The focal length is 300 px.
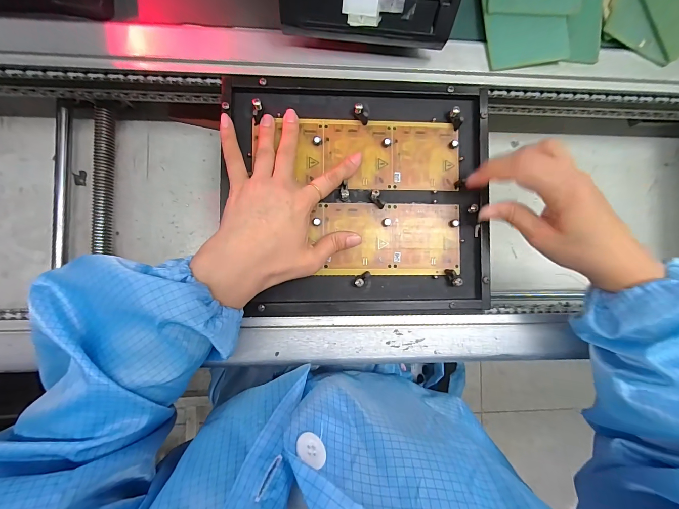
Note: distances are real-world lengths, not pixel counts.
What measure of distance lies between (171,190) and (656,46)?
0.58 metres

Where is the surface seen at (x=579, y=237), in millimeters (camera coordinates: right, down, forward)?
(191, -14, 237)

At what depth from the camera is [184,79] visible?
0.30 metres

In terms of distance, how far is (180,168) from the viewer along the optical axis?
15.62 inches

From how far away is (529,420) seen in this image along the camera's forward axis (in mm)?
1022

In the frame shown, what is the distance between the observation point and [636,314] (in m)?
0.22

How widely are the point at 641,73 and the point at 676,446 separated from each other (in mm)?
360

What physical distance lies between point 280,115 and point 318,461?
0.29 m

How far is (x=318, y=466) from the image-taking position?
0.17 metres

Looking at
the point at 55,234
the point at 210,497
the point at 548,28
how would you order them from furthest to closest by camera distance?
1. the point at 55,234
2. the point at 548,28
3. the point at 210,497

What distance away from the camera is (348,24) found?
26.5 cm

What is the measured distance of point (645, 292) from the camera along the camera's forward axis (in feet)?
0.72

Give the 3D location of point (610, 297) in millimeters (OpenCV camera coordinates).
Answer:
(219, 34, 239)

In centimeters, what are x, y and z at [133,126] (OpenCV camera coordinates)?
(-26.8, -16.7, 38.6)

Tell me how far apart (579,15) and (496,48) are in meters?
0.09

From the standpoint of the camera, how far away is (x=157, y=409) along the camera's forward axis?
22.4cm

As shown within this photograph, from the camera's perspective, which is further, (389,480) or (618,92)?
(618,92)

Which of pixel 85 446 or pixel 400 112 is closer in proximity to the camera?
pixel 85 446

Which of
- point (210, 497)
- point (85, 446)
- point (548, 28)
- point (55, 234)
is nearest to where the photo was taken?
point (210, 497)

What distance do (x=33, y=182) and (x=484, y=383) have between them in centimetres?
123.4

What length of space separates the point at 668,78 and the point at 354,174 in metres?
0.35

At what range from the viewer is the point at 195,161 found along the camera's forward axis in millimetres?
398
